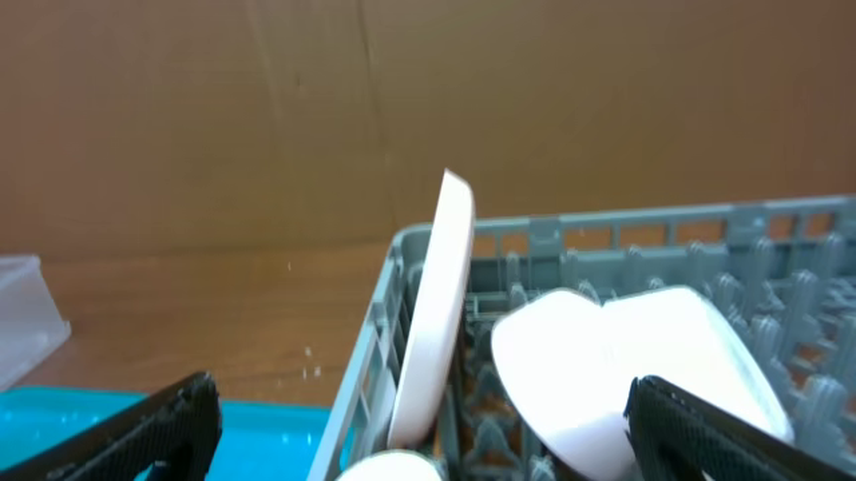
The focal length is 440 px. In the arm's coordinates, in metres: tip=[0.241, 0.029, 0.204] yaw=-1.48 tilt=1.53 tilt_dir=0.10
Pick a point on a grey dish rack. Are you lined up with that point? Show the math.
Grey dish rack: pixel (763, 254)
Where the gripper would land, going straight down: below the picture
Gap right in the picture ≈ 0.298 m
Gap up in the picture ≈ 0.284 m
Picture right, in the arm's axes = (cos(yaw), sin(yaw)) = (cos(-1.48), sin(-1.48)) = (0.091, -0.996)
Picture up, in the arm's axes = (-sin(yaw), cos(yaw)) = (0.996, 0.091)
Move = gap right × picture right + gap up × picture up = 0.298 × (0.091, -0.996) + 0.284 × (0.996, 0.091) = (0.310, -0.271) m
Target = tip + move = (0.241, 0.029) + (0.310, -0.271) = (0.551, -0.242) m
Length of the move = √(0.310² + (-0.271)²) = 0.412 m
Lined up (within 0.02 m)? 0.412 ≥ 0.02, so no
